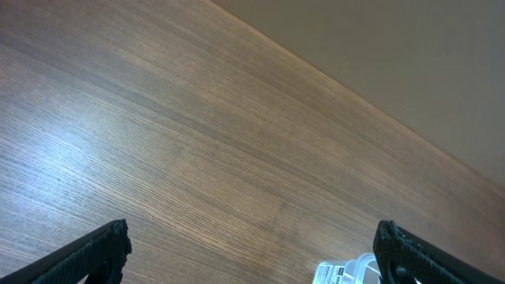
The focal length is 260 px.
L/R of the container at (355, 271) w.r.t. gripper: right
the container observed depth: 11.0 inches
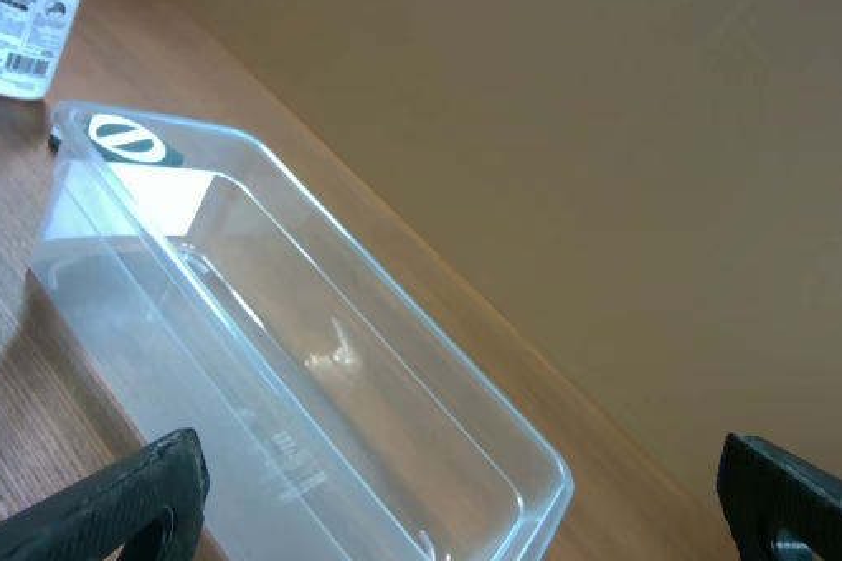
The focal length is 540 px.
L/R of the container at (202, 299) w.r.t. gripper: left
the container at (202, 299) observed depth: 9.0 inches
